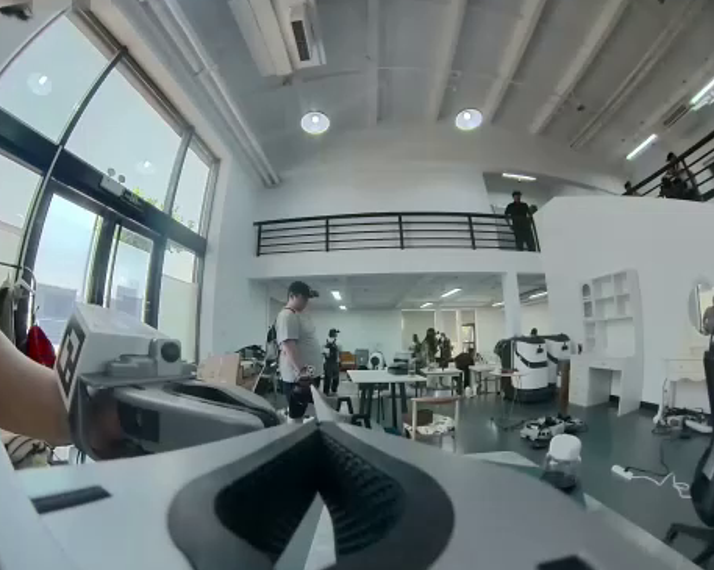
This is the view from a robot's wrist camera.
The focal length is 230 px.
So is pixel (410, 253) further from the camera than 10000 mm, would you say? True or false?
false
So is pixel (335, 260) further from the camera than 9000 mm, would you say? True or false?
false
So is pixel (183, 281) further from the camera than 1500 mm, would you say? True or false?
true
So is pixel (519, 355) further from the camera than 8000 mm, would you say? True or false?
false
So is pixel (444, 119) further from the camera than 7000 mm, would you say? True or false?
false
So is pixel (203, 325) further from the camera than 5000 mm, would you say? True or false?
false
